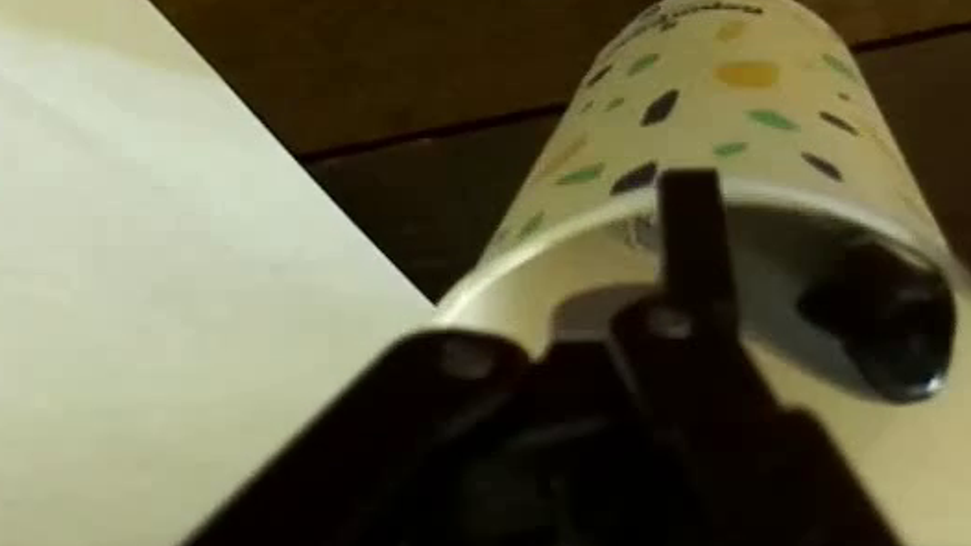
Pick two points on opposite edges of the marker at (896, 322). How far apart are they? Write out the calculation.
Actual span ≈ 2.0 cm
Edges: (838, 260), (945, 374)
Apparent span = √((945 − 838)² + (374 − 260)²) = 156 px
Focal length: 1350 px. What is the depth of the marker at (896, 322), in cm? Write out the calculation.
Distance from the camera = focal length × actual span / apparent span = 1350 × 2.0 / 156 = 17.3 cm
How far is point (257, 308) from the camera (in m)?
0.327
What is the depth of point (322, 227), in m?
0.314
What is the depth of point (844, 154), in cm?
19.1
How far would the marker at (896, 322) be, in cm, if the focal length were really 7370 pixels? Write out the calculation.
Distance from the camera = focal length × actual span / apparent span = 7370 × 2.0 / 156 = 94.5 cm
